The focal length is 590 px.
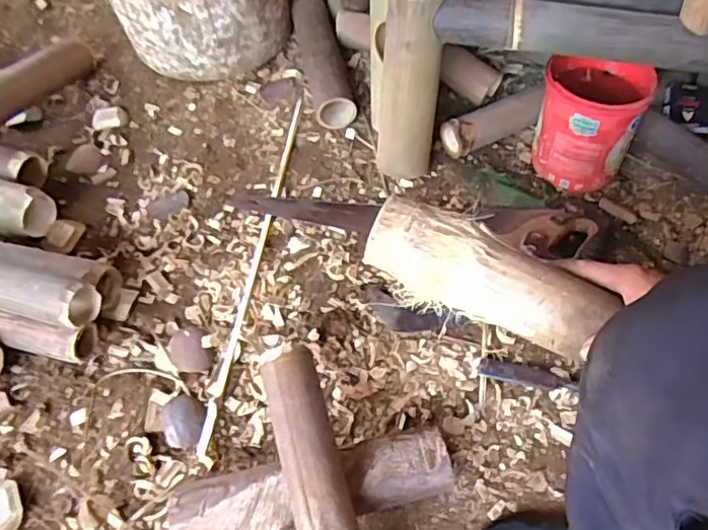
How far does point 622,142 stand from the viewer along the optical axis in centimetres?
76.3

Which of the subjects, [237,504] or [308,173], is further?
[308,173]

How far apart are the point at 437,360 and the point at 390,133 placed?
12.34 inches

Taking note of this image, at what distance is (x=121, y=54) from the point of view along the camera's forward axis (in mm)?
1038

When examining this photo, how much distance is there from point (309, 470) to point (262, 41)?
0.692 metres

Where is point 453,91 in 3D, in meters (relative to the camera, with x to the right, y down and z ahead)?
(0.159, -0.268, 0.910)

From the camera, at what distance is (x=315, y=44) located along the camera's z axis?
0.925 metres

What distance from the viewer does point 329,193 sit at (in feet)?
2.771

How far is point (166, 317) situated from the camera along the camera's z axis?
76.5 centimetres

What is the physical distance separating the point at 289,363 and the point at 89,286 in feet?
0.839

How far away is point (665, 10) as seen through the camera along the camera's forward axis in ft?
2.271

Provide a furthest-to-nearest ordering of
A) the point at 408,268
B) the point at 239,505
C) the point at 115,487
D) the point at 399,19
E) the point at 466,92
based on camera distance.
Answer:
1. the point at 466,92
2. the point at 399,19
3. the point at 115,487
4. the point at 239,505
5. the point at 408,268

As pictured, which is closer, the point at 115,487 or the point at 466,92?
the point at 115,487

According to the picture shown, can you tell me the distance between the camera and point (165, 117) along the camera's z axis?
0.948m

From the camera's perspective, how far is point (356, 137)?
91.1 cm

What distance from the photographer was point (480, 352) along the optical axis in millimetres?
700

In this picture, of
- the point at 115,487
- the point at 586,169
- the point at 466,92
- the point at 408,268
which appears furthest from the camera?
the point at 466,92

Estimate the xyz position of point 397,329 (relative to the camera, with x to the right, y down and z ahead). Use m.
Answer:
(0.056, 0.080, 0.716)

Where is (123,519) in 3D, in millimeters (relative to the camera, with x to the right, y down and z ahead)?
(-231, 261, 626)

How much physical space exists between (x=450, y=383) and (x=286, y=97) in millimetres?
520

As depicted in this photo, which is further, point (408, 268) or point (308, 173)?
point (308, 173)

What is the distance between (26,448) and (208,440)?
0.635ft

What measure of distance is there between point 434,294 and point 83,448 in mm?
436
